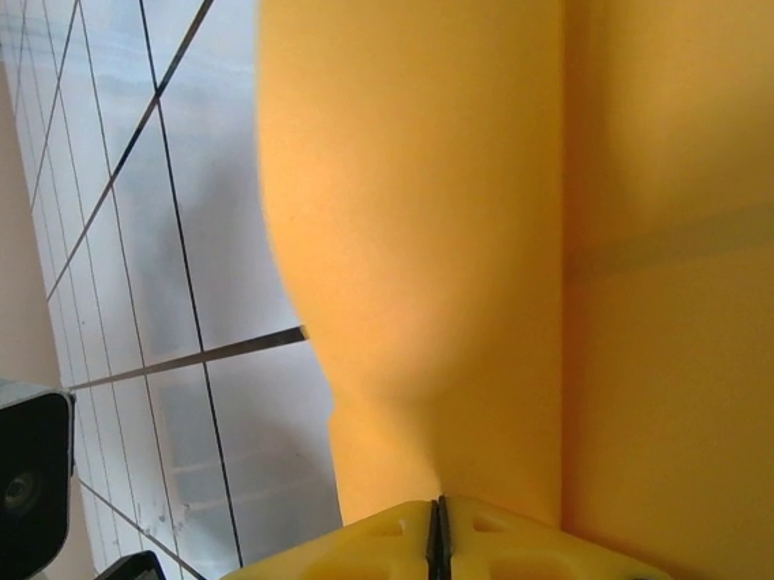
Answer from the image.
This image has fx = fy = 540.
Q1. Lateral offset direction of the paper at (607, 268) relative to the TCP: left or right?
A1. Right.

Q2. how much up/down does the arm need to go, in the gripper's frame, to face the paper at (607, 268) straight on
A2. 48 millimeters up.

